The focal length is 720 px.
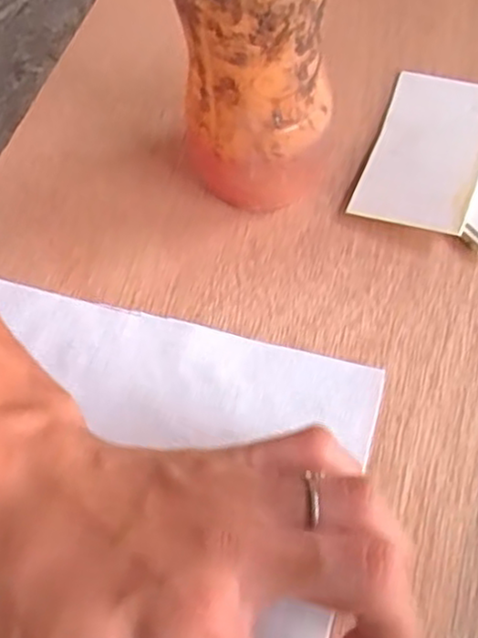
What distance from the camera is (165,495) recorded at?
0.700ft

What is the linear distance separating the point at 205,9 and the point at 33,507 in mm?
158

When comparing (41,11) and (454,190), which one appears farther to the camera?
(41,11)

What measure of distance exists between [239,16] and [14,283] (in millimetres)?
149

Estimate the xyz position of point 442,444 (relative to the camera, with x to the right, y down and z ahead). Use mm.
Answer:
(75, 46, 266)

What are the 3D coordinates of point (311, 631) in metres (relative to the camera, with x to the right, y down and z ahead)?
(0.023, 0.100, 0.236)

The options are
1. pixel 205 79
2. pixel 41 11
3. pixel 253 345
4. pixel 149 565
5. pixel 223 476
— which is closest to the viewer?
pixel 149 565

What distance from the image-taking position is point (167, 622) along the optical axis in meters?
0.19

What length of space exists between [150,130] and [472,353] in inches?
7.20

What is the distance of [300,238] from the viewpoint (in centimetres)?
31.2

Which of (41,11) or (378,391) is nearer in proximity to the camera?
(378,391)

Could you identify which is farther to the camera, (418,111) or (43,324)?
(418,111)

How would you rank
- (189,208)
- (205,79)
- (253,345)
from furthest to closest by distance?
1. (189,208)
2. (253,345)
3. (205,79)

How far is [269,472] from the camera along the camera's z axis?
227 mm

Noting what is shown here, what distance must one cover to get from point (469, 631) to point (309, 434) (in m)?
0.08

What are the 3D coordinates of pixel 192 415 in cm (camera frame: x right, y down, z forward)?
(-1.8, 3.6, 27.7)

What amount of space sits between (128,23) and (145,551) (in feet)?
0.96

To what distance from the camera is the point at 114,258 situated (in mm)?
315

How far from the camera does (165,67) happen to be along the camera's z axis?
36.4cm

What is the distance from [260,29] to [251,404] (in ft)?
0.44

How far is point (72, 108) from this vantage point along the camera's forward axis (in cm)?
35.1

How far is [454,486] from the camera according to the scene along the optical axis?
0.26 metres

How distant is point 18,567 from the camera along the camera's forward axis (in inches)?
7.86
